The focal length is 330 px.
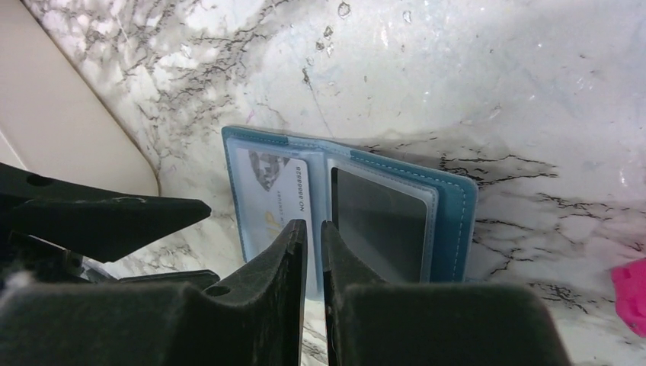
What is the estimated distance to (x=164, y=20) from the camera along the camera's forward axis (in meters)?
0.211

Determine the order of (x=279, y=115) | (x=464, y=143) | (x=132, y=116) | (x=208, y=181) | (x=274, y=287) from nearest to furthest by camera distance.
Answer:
(x=274, y=287) < (x=464, y=143) < (x=279, y=115) < (x=208, y=181) < (x=132, y=116)

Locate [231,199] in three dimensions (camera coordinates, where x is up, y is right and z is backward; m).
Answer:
(-0.010, -0.066, -0.234)

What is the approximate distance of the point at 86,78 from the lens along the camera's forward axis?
0.314 m

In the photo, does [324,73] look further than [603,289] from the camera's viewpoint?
Yes

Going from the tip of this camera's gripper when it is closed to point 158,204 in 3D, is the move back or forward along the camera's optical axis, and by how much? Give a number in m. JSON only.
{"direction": "forward", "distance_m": 0.030}

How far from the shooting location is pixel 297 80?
0.163m

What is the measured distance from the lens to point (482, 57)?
0.367ft

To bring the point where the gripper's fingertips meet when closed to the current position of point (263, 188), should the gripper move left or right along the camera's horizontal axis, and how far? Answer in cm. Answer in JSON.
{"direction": "left", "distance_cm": 3.0}

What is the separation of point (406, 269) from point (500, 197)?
0.150ft

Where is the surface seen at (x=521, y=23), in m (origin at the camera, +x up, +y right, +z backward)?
(0.051, 0.062, -0.102)

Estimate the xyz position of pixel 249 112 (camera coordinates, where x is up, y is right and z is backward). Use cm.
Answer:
(4.2, -4.4, -19.2)

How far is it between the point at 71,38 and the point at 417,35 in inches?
13.27

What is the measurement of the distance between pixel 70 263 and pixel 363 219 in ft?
0.569

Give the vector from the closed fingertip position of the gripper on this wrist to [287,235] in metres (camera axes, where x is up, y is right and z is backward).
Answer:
(0.000, -0.008, 0.029)

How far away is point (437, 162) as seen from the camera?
134 mm

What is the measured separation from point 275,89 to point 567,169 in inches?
5.22

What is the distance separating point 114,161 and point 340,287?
270 millimetres

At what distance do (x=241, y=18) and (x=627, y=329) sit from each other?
20.9cm

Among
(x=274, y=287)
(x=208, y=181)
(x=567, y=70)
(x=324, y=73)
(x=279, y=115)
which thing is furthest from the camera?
(x=208, y=181)

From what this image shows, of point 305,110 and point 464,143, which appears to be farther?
point 305,110

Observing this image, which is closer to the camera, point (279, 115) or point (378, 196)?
point (378, 196)

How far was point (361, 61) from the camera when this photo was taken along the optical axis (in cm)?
13.9

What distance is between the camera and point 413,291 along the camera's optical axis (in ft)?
0.109

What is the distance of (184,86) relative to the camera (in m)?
0.221

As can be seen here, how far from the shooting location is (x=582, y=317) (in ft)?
0.395

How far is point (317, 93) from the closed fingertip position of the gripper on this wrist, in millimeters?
63
